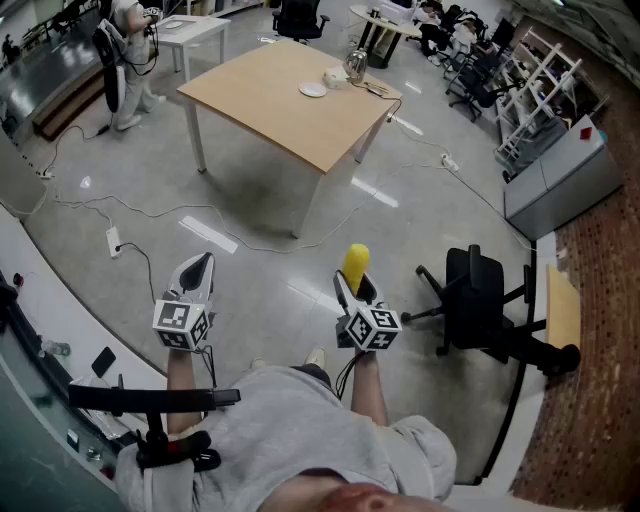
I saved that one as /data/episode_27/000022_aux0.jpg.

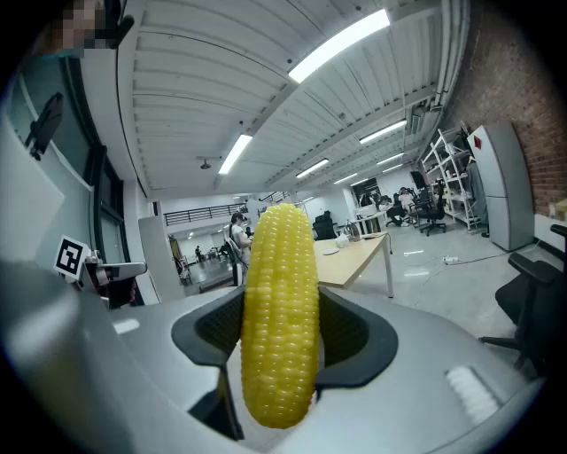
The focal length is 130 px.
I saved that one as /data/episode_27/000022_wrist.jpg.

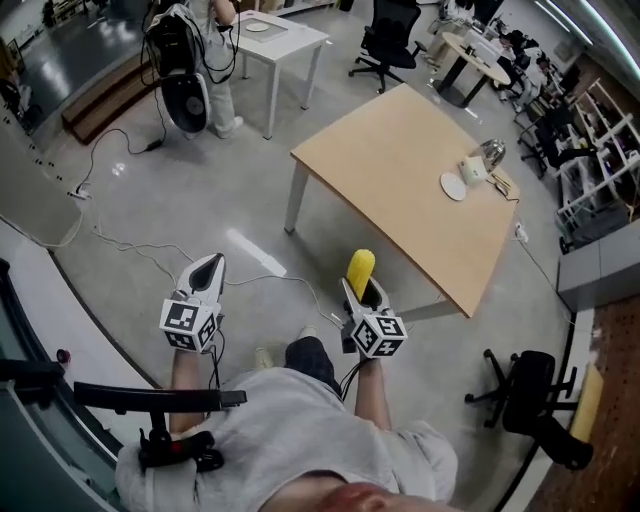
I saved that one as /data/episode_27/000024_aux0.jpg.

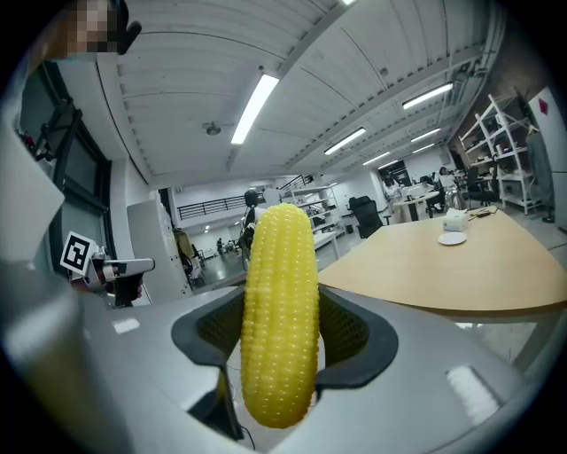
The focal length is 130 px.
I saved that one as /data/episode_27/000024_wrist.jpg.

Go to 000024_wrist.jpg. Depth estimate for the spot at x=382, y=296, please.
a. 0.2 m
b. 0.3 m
b
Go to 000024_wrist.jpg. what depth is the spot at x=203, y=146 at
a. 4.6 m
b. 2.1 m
b
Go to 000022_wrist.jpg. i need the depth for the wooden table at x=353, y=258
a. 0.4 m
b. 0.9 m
b
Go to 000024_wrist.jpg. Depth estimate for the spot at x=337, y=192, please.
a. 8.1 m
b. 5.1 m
b
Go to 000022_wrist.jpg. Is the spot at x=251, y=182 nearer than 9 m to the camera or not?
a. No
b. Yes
b
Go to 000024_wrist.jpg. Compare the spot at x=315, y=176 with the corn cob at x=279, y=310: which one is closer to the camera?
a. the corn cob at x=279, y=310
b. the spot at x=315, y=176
a
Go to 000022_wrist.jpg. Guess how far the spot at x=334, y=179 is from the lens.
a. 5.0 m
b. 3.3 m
a
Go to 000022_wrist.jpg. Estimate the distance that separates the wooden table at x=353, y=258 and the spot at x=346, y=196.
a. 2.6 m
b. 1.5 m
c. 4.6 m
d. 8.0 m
c
